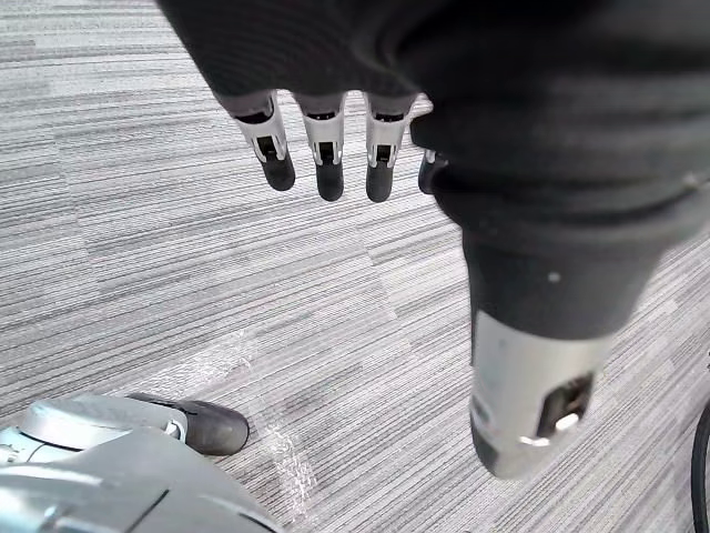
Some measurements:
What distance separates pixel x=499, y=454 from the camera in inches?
approx. 3.3 inches
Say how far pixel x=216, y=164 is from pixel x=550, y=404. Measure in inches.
approx. 24.3 inches
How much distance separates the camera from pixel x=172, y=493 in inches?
approx. 6.8 inches
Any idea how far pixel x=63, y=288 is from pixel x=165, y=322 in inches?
approx. 5.5 inches
